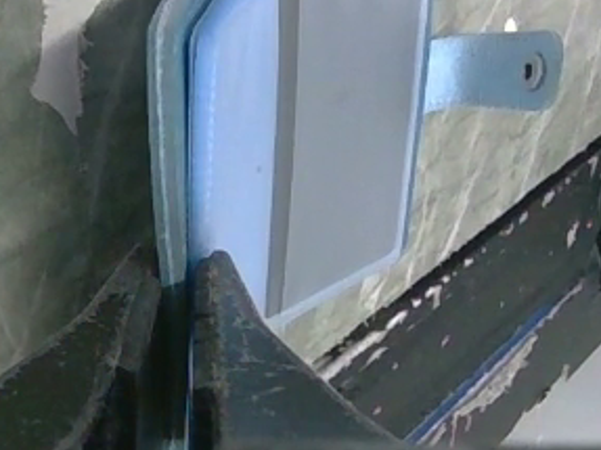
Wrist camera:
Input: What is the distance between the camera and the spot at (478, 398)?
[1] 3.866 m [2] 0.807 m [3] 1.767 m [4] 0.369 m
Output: 4
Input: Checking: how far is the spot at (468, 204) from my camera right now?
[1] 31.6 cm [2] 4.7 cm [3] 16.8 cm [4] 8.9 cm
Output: 1
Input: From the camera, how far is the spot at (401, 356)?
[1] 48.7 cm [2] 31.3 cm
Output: 2
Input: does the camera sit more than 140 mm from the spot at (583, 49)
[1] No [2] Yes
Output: 2
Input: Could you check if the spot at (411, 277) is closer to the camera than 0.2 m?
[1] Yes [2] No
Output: 2
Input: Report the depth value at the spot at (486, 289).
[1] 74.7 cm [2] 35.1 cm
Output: 2
